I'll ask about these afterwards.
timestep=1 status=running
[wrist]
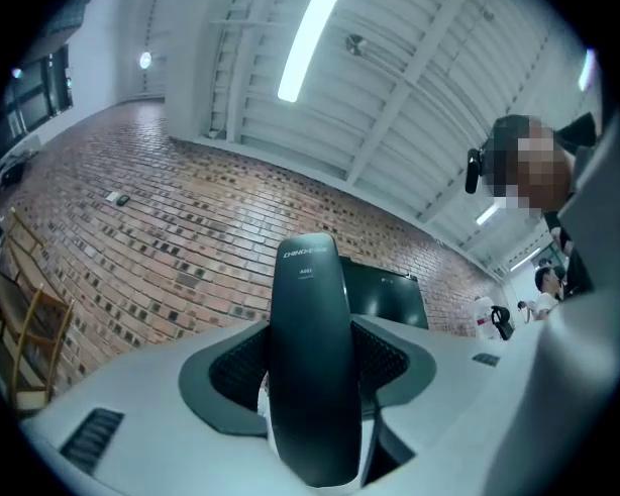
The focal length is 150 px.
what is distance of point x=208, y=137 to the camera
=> ~1.34 metres
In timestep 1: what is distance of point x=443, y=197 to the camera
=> ~1.83 metres
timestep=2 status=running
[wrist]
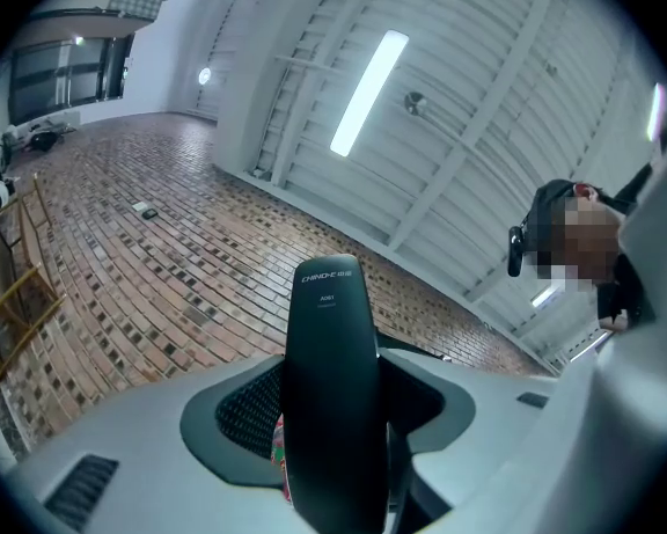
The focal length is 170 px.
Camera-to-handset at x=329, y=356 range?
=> ~0.10 metres
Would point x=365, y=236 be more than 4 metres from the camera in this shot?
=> No
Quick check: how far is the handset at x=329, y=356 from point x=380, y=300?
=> ~1.22 metres
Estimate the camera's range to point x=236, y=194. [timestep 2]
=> ~1.38 metres
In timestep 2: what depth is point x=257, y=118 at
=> ~1.41 metres
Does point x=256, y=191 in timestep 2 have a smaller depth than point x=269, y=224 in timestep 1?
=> No
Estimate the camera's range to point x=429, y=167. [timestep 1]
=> ~1.60 metres
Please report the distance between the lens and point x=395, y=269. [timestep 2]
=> ~1.68 metres
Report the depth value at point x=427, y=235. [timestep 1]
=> ~1.94 metres
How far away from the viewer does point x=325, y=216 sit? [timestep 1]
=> ~1.24 metres
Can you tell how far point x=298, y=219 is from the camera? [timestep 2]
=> ~1.52 metres
